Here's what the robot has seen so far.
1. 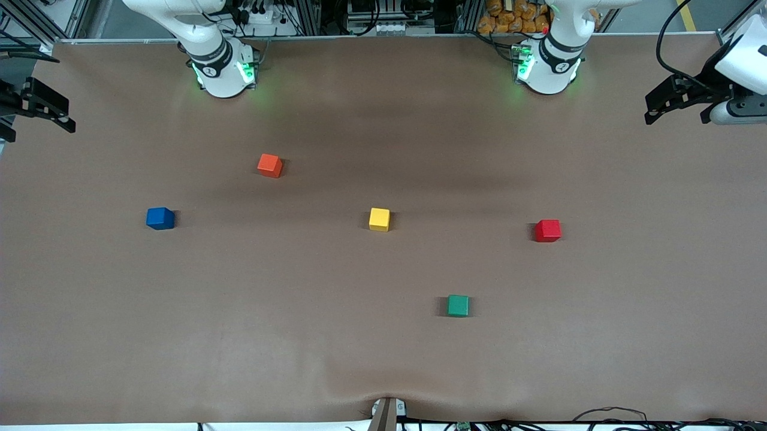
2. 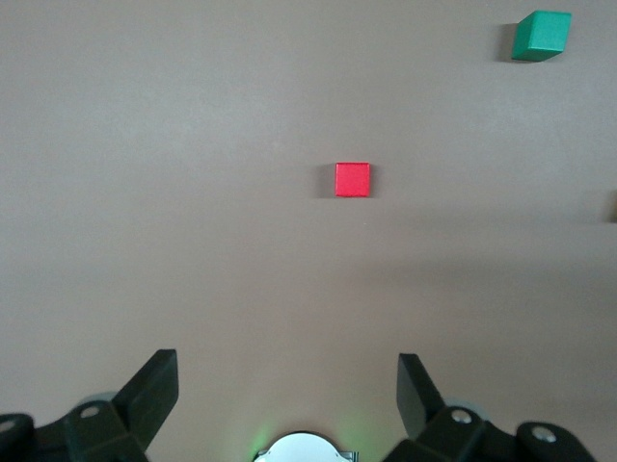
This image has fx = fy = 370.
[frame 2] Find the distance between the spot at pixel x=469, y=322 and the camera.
637 mm
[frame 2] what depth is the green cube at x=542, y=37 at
503 mm
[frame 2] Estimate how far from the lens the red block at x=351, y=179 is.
556 mm
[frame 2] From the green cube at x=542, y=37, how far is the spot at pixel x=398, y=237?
341 mm
